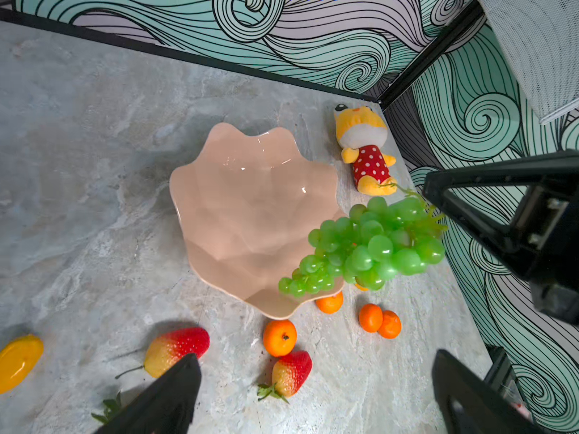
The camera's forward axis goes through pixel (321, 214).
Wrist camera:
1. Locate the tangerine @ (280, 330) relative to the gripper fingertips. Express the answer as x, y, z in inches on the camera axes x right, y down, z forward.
(-1.8, 2.9, 8.3)
